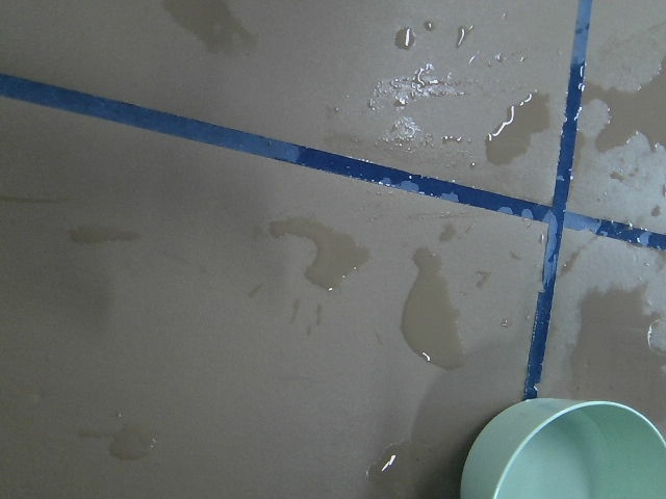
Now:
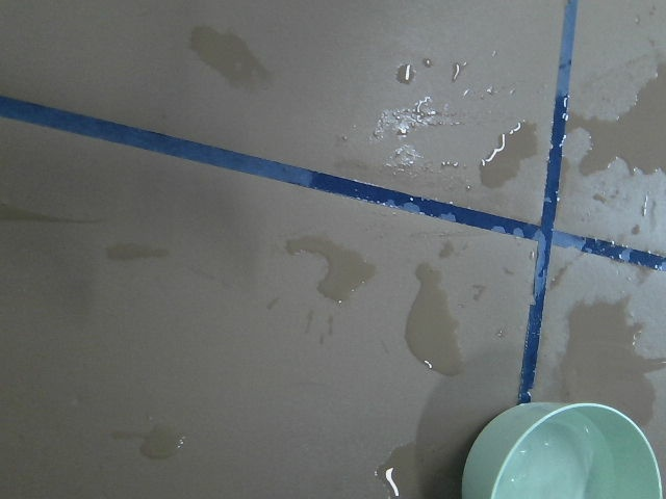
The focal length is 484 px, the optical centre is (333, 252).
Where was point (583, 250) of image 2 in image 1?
[598, 233]
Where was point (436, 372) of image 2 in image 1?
[435, 365]
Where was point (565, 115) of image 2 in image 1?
[581, 85]
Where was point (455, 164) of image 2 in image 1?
[458, 139]
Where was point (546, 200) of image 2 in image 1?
[559, 178]
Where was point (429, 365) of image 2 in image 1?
[427, 357]
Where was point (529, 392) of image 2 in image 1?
[535, 387]
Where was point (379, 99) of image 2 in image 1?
[374, 66]
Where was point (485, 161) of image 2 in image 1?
[492, 136]
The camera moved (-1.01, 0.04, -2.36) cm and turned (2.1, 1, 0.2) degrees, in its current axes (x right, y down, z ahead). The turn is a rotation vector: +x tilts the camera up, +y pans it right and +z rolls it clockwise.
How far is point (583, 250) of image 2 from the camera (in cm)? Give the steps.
Same point in image 1: (598, 233)
Lens distortion: small
Without the rotation = (598, 233) rotated by (-2.1, -1, -0.2) degrees = (587, 250)
Shift in x = 587 - 583 = 4 px, too small to triangulate
Estimated depth ~ 32.5 cm
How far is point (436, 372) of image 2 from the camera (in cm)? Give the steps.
Same point in image 1: (435, 365)
Lens distortion: small
Without the rotation = (435, 365) rotated by (-2.1, -1, -0.2) degrees = (428, 383)
Shift in y = 383 - 372 = 11 px
Pixels from centre = 383 - 252 = 131 px
Depth = (focal length * move down - pixels from centre * move ahead) / shift = (484 * 0.04 - 131 * (-2.36)) / 11 = (19.36 - (-309.16)) / 11 = 328.52 / 11 = 29.9 cm
